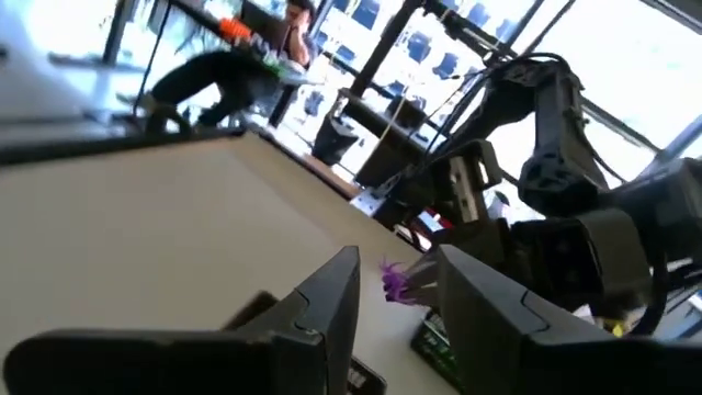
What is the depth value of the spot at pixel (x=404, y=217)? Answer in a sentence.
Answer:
In this image, the depth of the spot at pixel (x=404, y=217) is roughly 28.6 inches.
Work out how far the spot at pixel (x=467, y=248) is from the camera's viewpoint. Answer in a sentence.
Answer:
From where the picture was taken, the spot at pixel (x=467, y=248) is about 9.8 inches away.
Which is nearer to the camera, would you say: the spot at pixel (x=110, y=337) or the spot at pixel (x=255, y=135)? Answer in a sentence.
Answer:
Of the spot at pixel (x=110, y=337) and the spot at pixel (x=255, y=135), nearest the camera position is the spot at pixel (x=110, y=337).
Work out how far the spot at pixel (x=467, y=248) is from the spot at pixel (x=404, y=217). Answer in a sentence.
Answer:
Taking depth into account, the spot at pixel (x=467, y=248) and the spot at pixel (x=404, y=217) are 18.8 inches apart.
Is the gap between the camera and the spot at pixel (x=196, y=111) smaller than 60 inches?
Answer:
no
